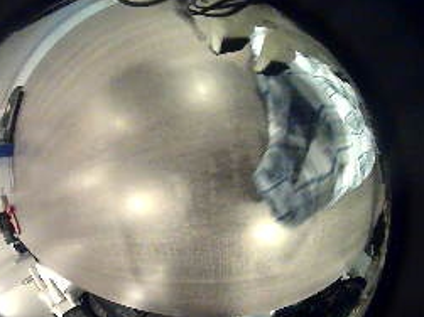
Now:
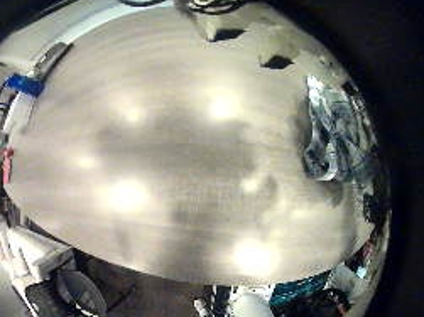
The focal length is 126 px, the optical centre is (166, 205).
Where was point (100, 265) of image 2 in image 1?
hidden
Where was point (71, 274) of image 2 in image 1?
hidden
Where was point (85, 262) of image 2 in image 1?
hidden
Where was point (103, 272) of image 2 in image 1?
hidden
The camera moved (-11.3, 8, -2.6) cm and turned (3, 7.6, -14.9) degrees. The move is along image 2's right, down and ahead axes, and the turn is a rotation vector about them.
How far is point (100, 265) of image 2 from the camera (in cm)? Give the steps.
Same point in image 1: hidden, so can't triangulate
Depth ~ 119.6 cm
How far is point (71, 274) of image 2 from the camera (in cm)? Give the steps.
Same point in image 1: hidden, so can't triangulate
Depth ~ 76.8 cm
